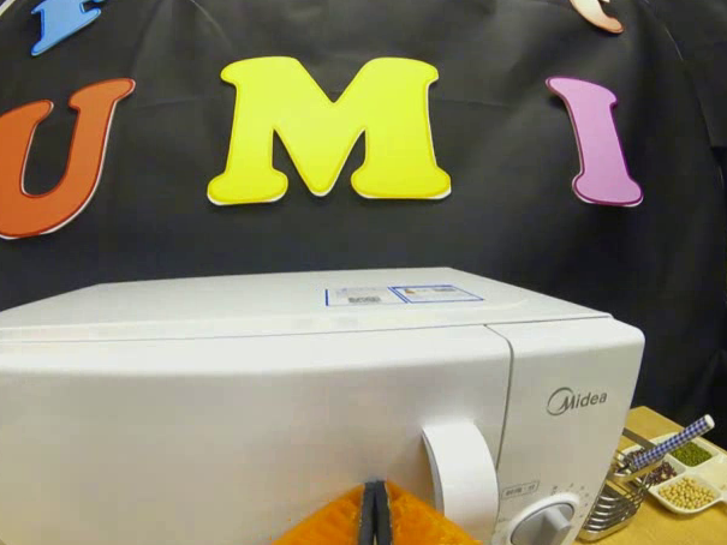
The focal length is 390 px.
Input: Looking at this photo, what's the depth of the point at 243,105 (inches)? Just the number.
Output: 20
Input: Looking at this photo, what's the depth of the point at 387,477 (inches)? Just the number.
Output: 5
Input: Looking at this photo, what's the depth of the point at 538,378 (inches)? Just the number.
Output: 5
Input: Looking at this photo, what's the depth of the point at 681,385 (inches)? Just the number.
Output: 24
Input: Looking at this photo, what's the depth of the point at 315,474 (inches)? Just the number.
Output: 5
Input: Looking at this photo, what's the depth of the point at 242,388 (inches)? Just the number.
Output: 4
